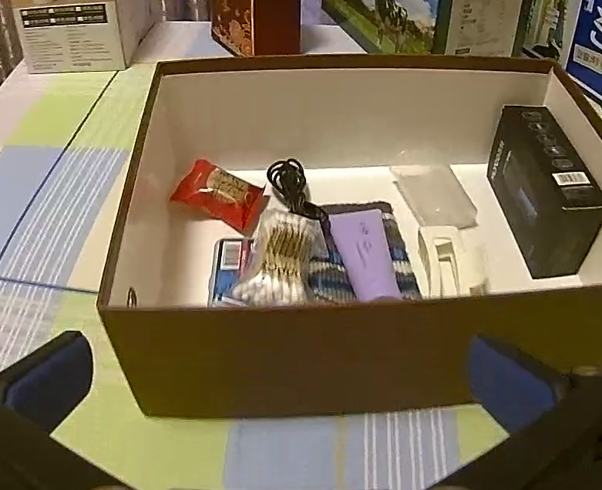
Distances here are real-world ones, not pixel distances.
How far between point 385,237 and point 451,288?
0.065m

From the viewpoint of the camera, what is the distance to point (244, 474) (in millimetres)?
329

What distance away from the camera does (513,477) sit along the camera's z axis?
0.066 m

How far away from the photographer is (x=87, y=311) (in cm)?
41.0

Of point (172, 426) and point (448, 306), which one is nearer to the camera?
point (448, 306)

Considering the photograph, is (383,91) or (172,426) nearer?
(172,426)

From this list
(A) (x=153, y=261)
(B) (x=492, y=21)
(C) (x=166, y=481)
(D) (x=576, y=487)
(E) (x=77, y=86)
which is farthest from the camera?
(E) (x=77, y=86)

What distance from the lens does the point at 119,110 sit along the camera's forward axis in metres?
0.584

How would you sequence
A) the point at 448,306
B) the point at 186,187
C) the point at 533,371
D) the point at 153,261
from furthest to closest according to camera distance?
the point at 186,187
the point at 153,261
the point at 448,306
the point at 533,371

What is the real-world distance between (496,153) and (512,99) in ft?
0.165

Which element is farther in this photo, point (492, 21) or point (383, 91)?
point (492, 21)

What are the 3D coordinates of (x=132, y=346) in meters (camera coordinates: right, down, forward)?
(-0.088, 0.054, 0.291)

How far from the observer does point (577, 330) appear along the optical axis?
0.307 m

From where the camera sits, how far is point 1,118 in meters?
0.573

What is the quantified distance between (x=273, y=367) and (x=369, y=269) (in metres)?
0.116

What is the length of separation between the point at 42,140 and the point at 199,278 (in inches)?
10.22

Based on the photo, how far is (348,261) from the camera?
0.407 metres

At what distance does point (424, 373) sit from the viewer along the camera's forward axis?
0.324 m

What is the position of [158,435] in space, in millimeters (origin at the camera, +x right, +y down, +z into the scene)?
(-89, 122, 345)

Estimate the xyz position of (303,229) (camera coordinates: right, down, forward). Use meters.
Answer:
(0.002, -0.011, 0.398)

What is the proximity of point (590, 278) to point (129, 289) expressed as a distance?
1.122 ft

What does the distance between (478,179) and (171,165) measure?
276mm

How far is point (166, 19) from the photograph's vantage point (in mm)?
1482
